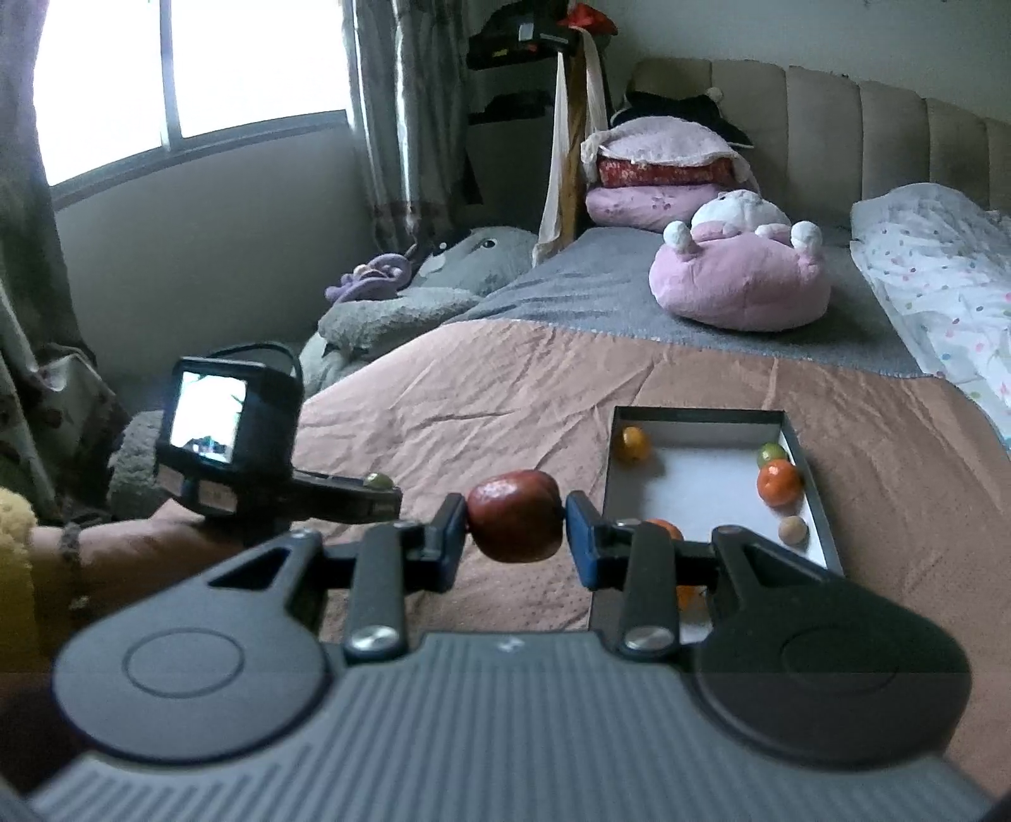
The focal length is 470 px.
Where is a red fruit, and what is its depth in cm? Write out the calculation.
Position in the image: (515, 515)
Edge pixels: (510, 472), (520, 562)
Size in pixels = sqrt((520 - 510)^2 + (562 - 472)^2) = 91 px
True size ≈ 2.8 cm
Distance = focal length * true size / size in pixels = 470 * 2.8 / 91 = 14.5 cm
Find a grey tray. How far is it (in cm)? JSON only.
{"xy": [816, 499], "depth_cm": 31.8}
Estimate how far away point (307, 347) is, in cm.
113.8
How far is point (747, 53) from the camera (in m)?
1.433
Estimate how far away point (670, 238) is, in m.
0.688
